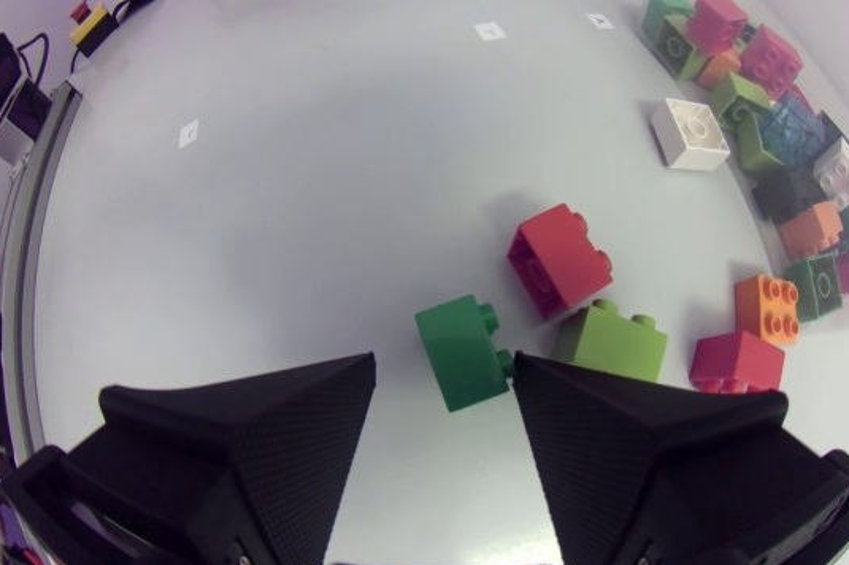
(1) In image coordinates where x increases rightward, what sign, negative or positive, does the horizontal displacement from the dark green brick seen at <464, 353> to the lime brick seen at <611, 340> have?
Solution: positive
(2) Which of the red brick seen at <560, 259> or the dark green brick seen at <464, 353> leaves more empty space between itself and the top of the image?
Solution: the dark green brick
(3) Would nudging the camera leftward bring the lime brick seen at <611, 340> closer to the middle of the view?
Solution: no
